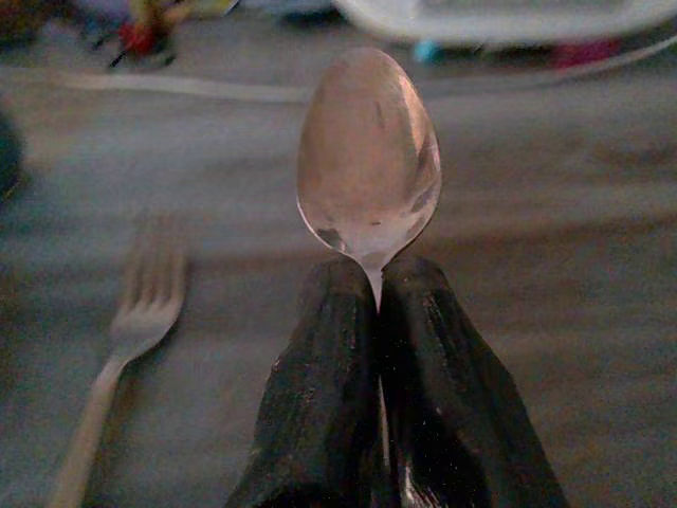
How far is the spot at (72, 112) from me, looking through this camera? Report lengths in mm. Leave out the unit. 264
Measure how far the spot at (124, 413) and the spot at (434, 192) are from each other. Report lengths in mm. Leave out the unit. 103
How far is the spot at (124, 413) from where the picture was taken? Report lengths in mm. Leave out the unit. 116
